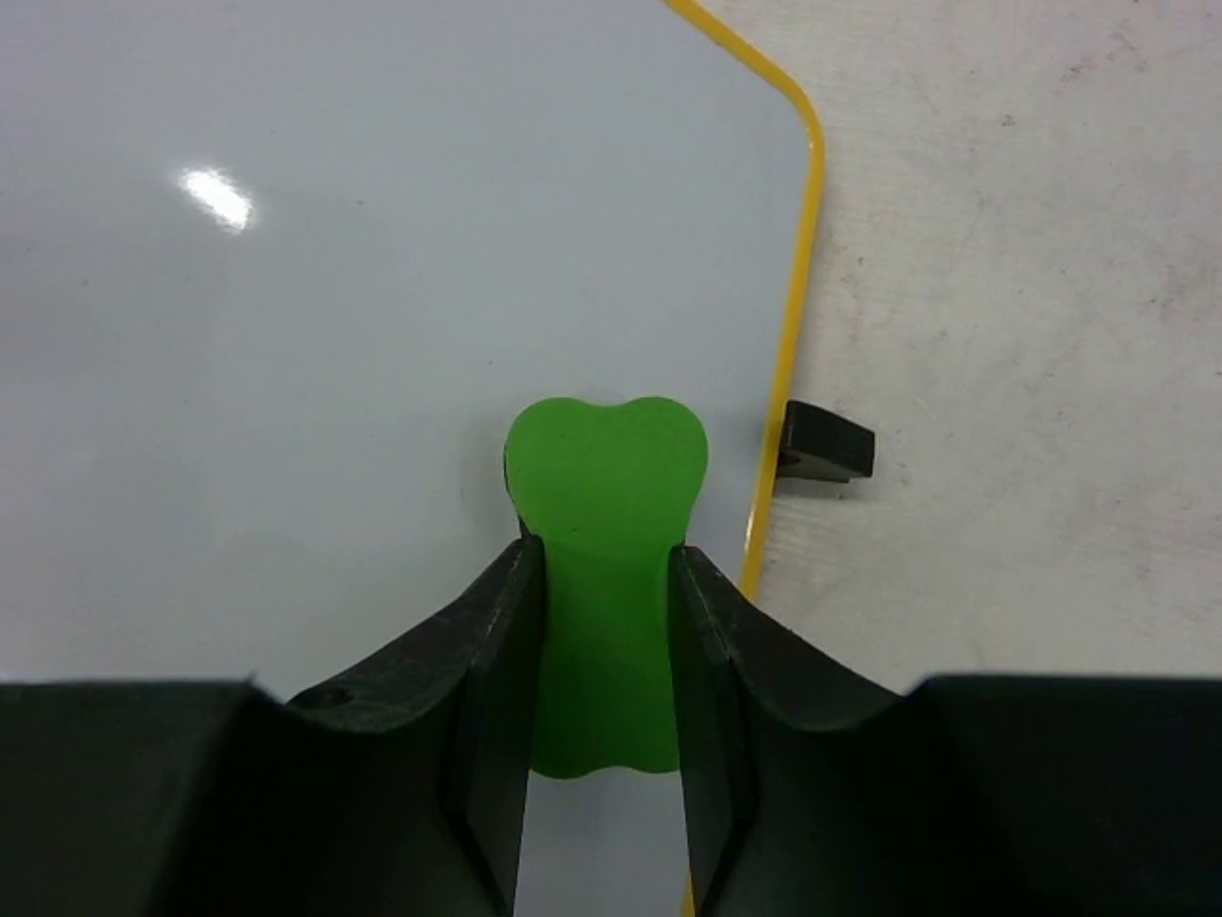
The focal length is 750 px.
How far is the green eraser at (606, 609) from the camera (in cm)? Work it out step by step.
Actual size ≈ 6.7 cm
Edges: (606, 407), (606, 767)
Size in pixels = 767 − 407 = 360 px
Depth = focal length × actual size / size in pixels = 750 × 6.7 / 360 = 14.0 cm
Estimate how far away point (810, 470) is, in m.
0.204
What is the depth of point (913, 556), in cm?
21.0
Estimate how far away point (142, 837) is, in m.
0.031
